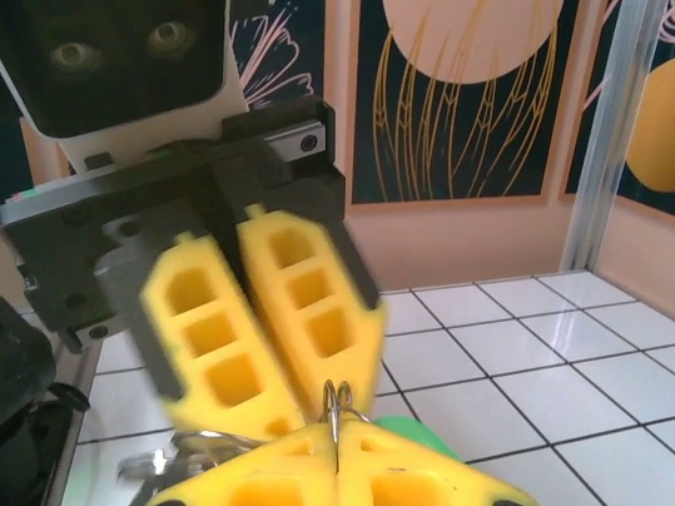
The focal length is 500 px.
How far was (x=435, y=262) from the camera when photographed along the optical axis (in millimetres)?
758

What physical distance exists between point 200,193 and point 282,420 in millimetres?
65

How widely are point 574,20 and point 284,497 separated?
777 millimetres

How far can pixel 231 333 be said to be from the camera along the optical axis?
0.11m

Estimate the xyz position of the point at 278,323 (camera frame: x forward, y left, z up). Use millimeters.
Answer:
(117, 14, -17)

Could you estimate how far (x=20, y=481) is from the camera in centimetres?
34.0

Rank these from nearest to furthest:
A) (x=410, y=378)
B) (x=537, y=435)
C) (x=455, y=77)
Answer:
(x=537, y=435), (x=410, y=378), (x=455, y=77)

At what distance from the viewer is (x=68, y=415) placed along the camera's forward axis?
0.43 metres

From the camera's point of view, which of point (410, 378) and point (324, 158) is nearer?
point (324, 158)

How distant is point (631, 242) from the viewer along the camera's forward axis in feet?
2.46

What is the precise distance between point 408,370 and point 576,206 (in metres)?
0.46

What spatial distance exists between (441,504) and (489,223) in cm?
73.5

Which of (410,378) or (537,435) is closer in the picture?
(537,435)

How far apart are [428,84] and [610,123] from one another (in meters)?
0.29

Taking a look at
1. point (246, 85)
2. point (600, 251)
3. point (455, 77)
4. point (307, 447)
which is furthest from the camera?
point (600, 251)

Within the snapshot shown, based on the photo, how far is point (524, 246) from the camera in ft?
2.62

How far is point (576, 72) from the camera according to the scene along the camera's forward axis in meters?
0.71

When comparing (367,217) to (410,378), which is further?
(367,217)

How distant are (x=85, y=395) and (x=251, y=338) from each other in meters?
0.44

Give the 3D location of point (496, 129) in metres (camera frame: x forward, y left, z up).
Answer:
(0.713, -0.227, 0.176)

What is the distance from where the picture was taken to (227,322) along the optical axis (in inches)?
4.42

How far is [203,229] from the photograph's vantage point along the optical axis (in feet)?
0.41

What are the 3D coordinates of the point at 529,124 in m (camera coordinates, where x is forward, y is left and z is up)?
(0.725, -0.278, 0.186)
